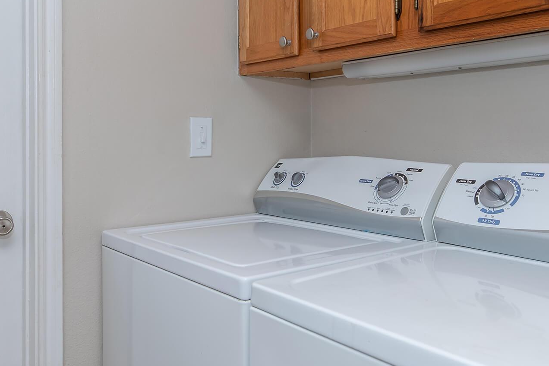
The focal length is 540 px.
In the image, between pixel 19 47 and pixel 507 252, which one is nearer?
pixel 507 252

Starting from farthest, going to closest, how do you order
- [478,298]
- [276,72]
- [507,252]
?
[276,72] > [507,252] > [478,298]

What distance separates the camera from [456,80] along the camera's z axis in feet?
5.04

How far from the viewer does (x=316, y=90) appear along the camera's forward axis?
6.58 feet

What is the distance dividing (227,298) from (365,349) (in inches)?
13.5

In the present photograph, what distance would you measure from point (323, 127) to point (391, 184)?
59 cm

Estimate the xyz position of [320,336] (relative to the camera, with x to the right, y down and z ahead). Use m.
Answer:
(0.07, 0.23, 0.84)

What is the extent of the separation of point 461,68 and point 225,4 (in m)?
0.80

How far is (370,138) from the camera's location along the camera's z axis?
1805 millimetres

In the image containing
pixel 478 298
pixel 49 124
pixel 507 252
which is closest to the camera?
pixel 478 298

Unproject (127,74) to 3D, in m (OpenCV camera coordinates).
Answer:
(-0.44, -0.33, 1.60)

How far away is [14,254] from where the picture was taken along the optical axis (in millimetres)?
1518

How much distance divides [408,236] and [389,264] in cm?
26

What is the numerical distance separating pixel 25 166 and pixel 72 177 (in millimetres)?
127

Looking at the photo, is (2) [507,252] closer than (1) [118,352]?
Yes

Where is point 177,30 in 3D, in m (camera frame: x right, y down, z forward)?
(-0.31, -0.49, 1.68)

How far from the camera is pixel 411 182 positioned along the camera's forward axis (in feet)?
4.64

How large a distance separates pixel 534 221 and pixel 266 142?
100 cm

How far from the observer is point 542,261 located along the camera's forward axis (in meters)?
1.12

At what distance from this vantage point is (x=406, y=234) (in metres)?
1.37

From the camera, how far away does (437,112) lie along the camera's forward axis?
5.22 feet

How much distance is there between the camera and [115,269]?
1488mm

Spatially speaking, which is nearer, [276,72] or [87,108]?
[87,108]
